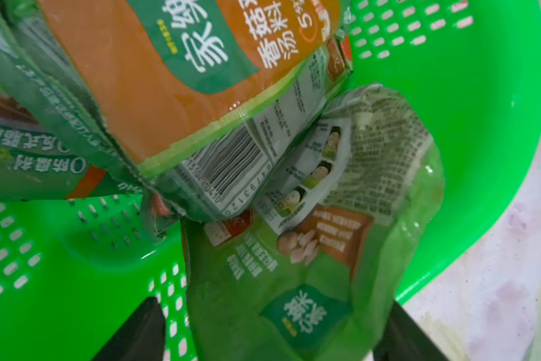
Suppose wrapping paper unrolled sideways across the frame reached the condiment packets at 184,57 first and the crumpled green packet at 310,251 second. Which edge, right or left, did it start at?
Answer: left
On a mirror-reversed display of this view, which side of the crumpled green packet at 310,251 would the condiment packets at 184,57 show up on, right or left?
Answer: right
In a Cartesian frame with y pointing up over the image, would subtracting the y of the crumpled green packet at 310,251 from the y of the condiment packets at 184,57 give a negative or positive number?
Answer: positive
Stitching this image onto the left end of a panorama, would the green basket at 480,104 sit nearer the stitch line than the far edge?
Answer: yes
